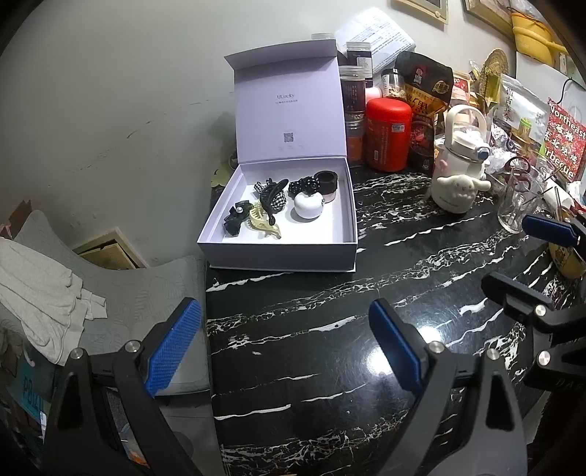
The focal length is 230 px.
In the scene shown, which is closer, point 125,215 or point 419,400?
point 419,400

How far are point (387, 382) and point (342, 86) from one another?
501 millimetres

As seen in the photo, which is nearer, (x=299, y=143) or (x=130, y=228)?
(x=299, y=143)

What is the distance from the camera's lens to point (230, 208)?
412mm

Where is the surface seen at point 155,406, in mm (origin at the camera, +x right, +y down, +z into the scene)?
(-40, 53, 45)

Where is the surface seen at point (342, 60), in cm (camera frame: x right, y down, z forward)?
(13.9, -42.1, 41.0)

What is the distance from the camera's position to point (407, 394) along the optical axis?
174mm

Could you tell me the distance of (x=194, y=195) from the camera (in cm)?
65.5

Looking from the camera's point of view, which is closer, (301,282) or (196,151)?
(301,282)

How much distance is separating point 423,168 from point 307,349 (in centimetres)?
45.3

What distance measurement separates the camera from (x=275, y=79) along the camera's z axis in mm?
384

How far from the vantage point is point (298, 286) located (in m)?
0.302

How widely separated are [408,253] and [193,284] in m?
0.641

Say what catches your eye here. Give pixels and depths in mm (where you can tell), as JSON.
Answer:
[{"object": "red canister", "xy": [388, 133], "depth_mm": 387}, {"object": "beige clip", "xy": [262, 223], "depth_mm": 376}, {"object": "black marble table", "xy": [329, 366], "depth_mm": 220}, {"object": "dark bow clip", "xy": [236, 216], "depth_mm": 370}, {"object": "glass", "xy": [516, 205]}, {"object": "cream cartoon bottle", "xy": [457, 175], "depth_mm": 275}]

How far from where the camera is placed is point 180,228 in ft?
2.382

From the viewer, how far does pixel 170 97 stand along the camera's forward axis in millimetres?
441

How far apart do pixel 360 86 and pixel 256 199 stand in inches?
12.72

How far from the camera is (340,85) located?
364 millimetres
